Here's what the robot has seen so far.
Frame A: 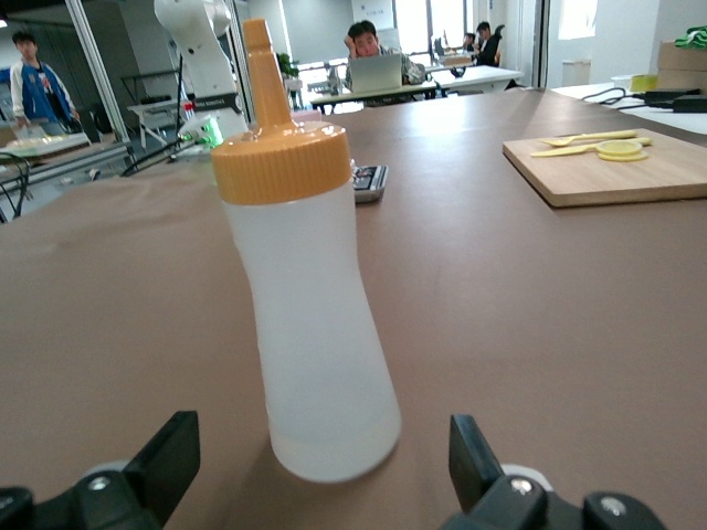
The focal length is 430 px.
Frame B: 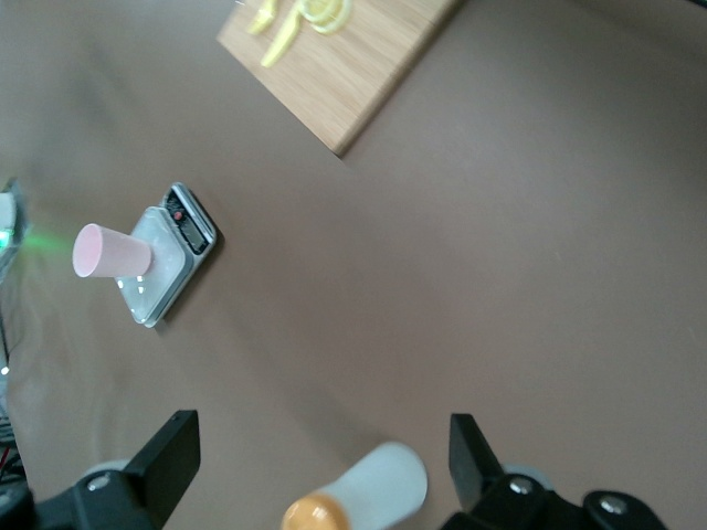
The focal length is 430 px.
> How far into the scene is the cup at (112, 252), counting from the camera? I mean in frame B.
~23.5 in
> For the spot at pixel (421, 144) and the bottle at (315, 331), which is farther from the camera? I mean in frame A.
the spot at pixel (421, 144)
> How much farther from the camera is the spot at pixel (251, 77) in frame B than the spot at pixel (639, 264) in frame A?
11.8 in
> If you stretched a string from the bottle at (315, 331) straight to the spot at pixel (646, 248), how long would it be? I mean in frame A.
~13.5 in
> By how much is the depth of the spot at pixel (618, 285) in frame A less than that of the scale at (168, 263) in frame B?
12.2 in
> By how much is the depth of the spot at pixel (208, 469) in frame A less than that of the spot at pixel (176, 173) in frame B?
19.5 in
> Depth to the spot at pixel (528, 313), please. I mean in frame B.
~16.0 in
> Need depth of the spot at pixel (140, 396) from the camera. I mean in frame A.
~11.0 in
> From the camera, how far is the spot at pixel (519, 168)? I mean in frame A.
~25.4 in
